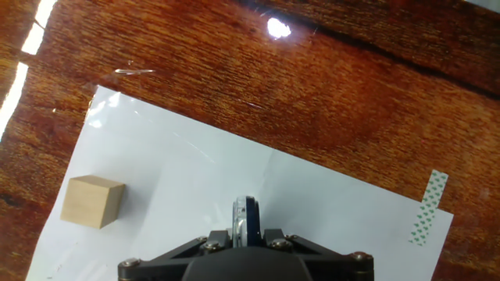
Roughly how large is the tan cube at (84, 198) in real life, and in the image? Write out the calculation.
Actual size ≈ 4.0 cm
Edges: (65, 194), (119, 208)
Size in pixels = √((119 - 65)² + (208 - 194)²) = 56 px
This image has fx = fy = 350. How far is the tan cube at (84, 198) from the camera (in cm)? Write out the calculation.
Distance from the camera = focal length · actual size / size in pixels = 350 · 4.0 / 56 = 25.0 cm
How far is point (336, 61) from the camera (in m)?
0.282
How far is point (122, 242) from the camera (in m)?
0.280
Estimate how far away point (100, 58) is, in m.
0.284
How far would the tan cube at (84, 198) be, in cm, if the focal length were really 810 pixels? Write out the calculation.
Distance from the camera = focal length · actual size / size in pixels = 810 · 4.0 / 56 = 57.9 cm
